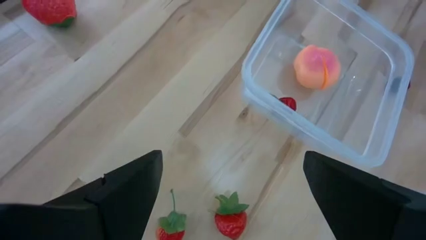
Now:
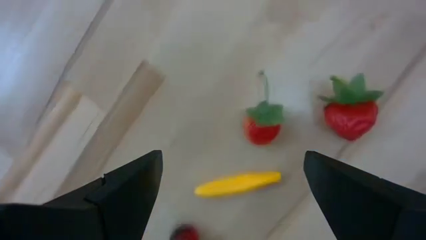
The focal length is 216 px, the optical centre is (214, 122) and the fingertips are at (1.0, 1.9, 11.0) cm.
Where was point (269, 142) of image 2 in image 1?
out of view
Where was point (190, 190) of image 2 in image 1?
out of view
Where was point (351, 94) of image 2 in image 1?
[228, 208]
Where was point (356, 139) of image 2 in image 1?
[236, 238]
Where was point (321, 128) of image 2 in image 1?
[214, 230]
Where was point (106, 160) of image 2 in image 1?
out of view
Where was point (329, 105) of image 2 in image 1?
[216, 214]
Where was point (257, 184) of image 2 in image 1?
out of view
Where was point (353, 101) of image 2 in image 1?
[229, 213]
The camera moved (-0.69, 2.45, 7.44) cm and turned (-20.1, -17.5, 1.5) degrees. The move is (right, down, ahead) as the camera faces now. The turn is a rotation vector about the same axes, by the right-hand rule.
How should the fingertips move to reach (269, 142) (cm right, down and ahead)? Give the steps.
Match in image 1: out of view, so can't triangulate
Depth by eye ≈ 16.7 cm
Right of the camera = (x − centre x) × depth / focal length = (269 − 214) × 16.7 / 216 = 4.3 cm
Down from the camera = (y − centre y) × depth / focal length = (142 − 122) × 16.7 / 216 = 1.5 cm
Offset = (right, down, depth) − fingertips = (4.3, 1.5, 16.7) − (1.0, 1.9, 11.0) = (3.3, -0.4, 5.7) cm
Between the fingers? no
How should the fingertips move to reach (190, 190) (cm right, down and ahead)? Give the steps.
Match in image 1: out of view, so can't triangulate
Depth by eye ≈ 17.5 cm
Right of the camera = (x − centre x) × depth / focal length = (190 − 214) × 17.5 / 216 = -1.9 cm
Down from the camera = (y − centre y) × depth / focal length = (190 − 122) × 17.5 / 216 = 5.5 cm
Offset = (right, down, depth) − fingertips = (-1.9, 5.5, 17.5) − (1.0, 1.9, 11.0) = (-2.9, 3.6, 6.5) cm
Between the fingers? no
